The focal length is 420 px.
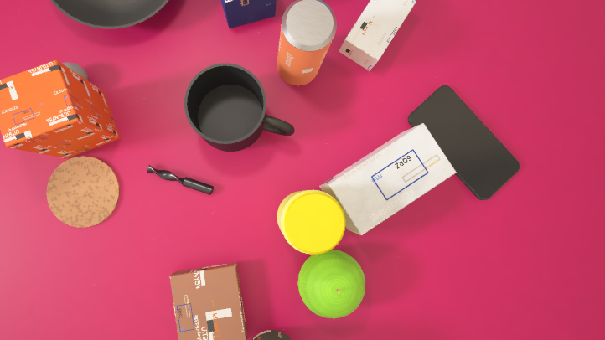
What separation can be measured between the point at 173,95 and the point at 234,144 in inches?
4.98

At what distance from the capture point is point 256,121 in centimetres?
51.6

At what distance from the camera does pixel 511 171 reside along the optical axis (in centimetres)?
54.0

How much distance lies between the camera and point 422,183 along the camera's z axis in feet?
1.51

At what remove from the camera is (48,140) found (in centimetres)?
40.1

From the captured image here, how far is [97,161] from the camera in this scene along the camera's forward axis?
49.4cm

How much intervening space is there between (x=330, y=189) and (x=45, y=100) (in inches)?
11.69

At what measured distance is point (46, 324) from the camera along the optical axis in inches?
18.90

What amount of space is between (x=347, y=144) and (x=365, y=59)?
0.10m

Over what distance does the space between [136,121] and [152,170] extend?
0.222 ft

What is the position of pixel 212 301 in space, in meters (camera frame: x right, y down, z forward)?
(-0.104, 0.151, 0.475)

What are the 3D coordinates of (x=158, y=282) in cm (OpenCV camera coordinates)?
(-17.4, 13.7, 49.6)

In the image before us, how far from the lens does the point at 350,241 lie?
1.714 ft

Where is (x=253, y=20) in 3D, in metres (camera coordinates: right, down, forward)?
(-0.062, -0.188, 0.521)

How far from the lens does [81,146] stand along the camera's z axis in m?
0.47

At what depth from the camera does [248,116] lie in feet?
1.69

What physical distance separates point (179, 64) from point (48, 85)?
0.17 meters

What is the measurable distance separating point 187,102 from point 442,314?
0.40 metres
